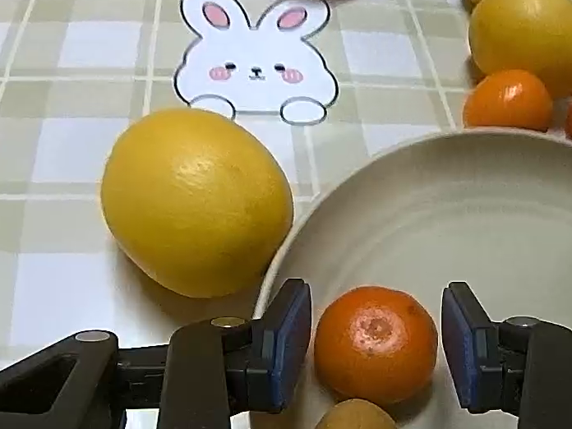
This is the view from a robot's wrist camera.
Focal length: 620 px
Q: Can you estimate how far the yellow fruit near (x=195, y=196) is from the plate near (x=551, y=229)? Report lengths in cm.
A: approx. 13.6 centimetres
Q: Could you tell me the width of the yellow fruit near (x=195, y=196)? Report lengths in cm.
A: approx. 5.5 centimetres
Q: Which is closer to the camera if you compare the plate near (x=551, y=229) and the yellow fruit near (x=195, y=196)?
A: the yellow fruit
